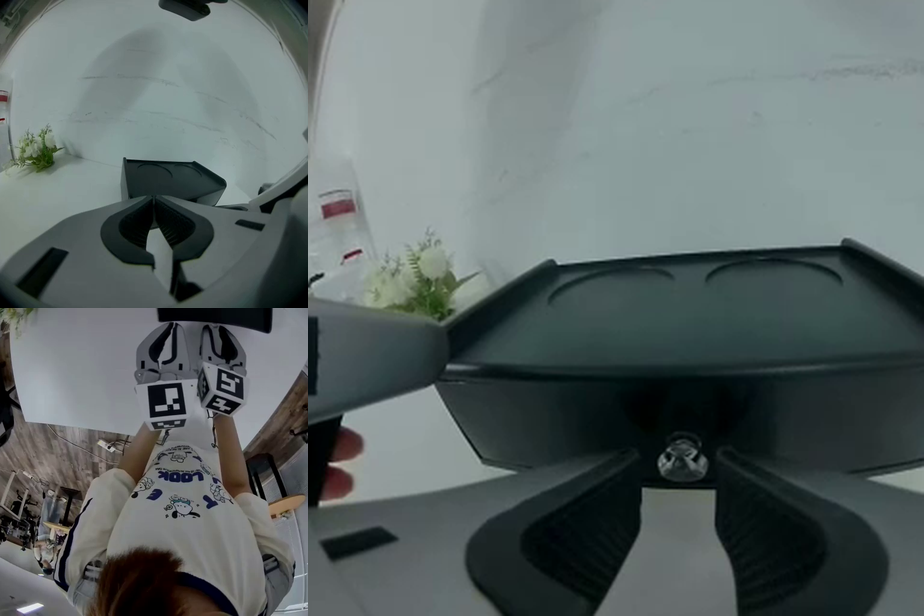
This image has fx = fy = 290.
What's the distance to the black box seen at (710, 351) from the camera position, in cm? about 10.5 centimetres
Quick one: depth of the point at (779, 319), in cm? about 11.1 centimetres
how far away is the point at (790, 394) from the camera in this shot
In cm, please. about 9.0 centimetres
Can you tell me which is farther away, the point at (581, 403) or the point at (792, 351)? the point at (581, 403)
